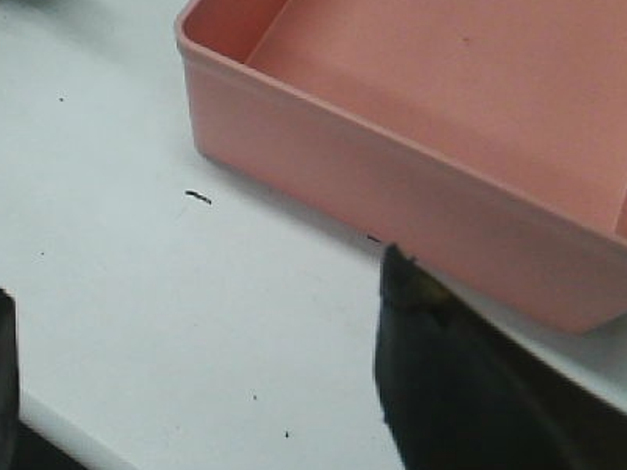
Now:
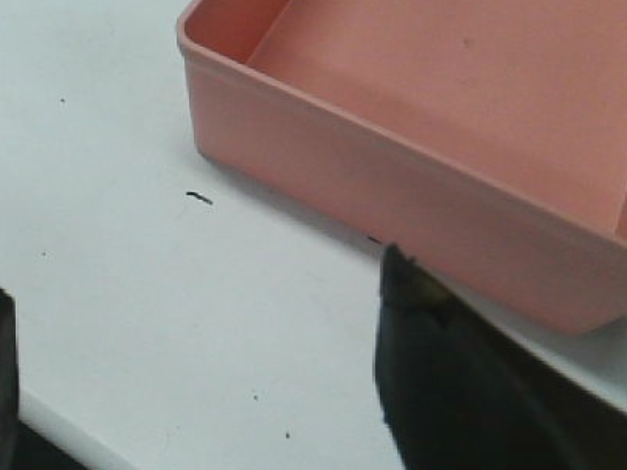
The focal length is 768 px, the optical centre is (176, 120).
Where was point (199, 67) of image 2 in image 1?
[198, 67]
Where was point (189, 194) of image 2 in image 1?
[189, 193]
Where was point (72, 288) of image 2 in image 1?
[71, 288]
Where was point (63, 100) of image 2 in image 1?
[62, 100]
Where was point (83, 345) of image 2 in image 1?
[82, 346]
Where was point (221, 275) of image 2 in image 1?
[220, 275]
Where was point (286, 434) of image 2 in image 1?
[286, 434]
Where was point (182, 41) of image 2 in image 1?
[180, 40]
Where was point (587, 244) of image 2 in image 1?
[587, 243]
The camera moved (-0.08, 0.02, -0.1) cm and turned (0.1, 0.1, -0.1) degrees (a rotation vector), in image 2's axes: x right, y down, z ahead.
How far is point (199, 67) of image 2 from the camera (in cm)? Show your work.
Match in image 1: (198, 67)
Lens distortion: small
With the camera's turn undone = (198, 67) rotated by (-0.1, -0.1, 0.1) degrees = (197, 68)
Disparity in x = 197 − 199 = -2 px, too small to triangulate
Depth ≈ 35.5 cm
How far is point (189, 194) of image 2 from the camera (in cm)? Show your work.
Match in image 1: (189, 193)
Lens distortion: small
With the camera's turn undone = (189, 193) rotated by (-0.1, -0.1, 0.1) degrees = (188, 194)
Disparity in x = 188 − 189 = -1 px, too small to triangulate
Depth ≈ 41.9 cm
